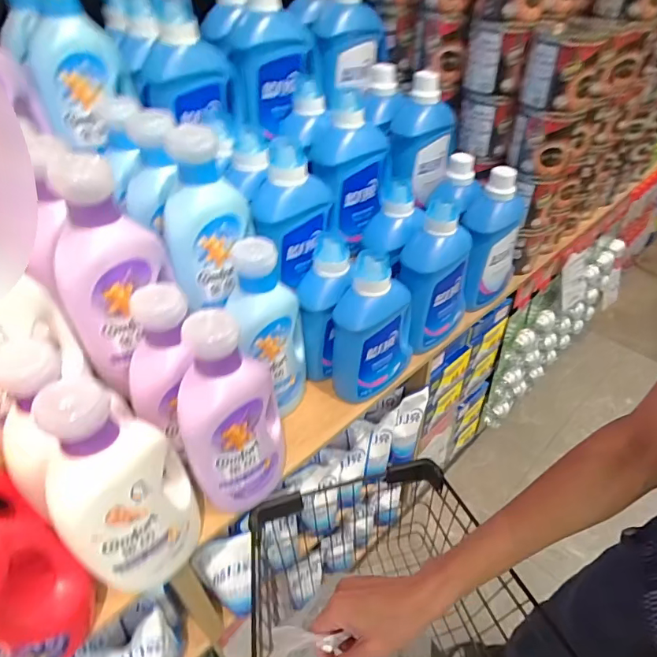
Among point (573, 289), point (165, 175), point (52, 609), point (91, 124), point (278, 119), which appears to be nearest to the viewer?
point (52, 609)

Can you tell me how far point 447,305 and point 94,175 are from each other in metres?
0.62

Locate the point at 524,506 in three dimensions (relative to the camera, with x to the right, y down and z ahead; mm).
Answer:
(181, 166, 401)

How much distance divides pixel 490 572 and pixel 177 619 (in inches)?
26.12

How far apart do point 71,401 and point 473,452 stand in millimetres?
1401

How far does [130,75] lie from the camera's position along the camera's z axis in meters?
0.87

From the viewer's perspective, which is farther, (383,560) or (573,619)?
(383,560)

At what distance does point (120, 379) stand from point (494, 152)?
3.147 feet

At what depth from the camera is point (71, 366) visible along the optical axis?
0.64 meters

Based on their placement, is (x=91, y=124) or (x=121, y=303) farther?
(x=91, y=124)

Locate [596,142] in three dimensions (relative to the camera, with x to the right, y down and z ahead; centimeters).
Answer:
(70.8, -47.7, 120.8)

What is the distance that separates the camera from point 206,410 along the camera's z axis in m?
0.57

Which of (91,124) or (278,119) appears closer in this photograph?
(91,124)

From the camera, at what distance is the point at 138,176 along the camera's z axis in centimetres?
73.8

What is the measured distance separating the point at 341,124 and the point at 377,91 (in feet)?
0.76

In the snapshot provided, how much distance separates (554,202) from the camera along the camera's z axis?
1139 mm

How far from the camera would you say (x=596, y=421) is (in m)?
1.73

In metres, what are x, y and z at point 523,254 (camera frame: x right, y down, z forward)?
(0.502, -0.182, 1.168)

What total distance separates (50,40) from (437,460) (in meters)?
1.20

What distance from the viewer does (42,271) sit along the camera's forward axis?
0.60 meters

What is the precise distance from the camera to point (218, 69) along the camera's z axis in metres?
0.89

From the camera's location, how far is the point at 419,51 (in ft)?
3.69

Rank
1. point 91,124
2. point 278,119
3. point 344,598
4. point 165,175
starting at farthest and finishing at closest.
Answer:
point 278,119 → point 91,124 → point 165,175 → point 344,598
